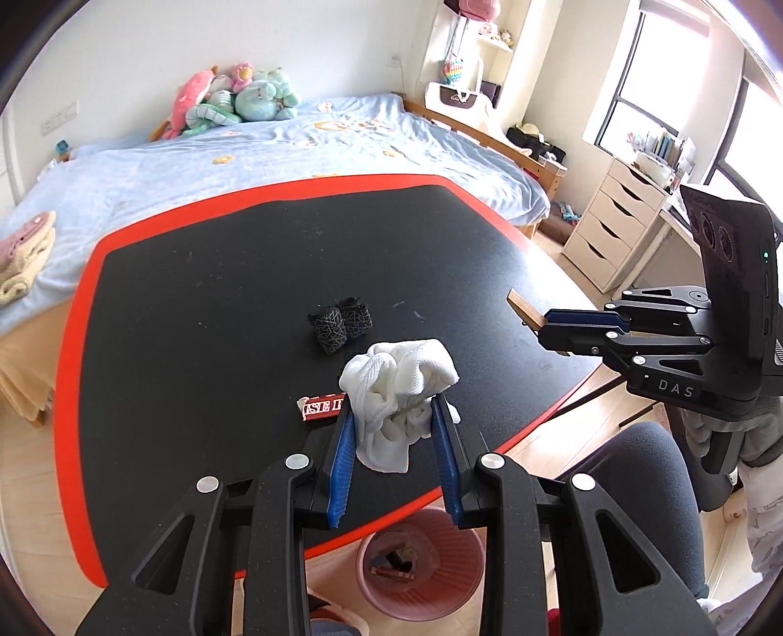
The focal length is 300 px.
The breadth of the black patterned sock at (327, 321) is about 0.027 m.
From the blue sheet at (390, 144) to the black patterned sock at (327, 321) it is 0.936 m.
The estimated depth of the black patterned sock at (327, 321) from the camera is 0.250 m.
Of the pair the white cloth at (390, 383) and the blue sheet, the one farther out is the blue sheet.
